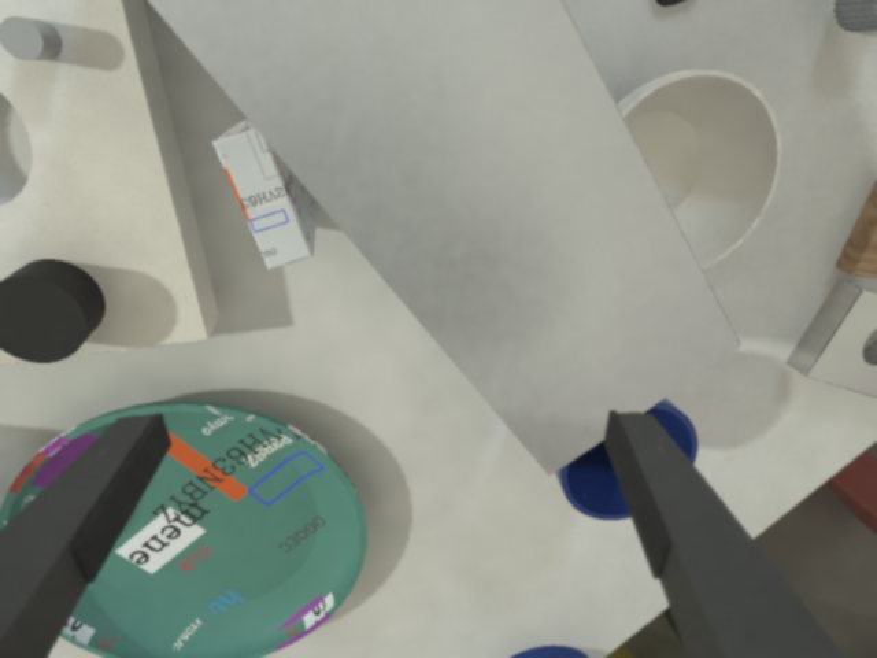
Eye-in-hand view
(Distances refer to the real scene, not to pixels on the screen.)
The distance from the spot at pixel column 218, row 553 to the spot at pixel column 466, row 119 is 29 centimetres.
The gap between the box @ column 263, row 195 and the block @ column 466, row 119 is 1 centimetre.
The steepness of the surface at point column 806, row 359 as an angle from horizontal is 89 degrees.
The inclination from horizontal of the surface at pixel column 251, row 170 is 0 degrees.
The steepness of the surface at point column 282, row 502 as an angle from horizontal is 0 degrees.
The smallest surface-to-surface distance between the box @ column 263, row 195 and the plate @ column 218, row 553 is 8 centimetres.
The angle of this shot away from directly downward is 27 degrees.
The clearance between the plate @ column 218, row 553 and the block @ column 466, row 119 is 10 centimetres.
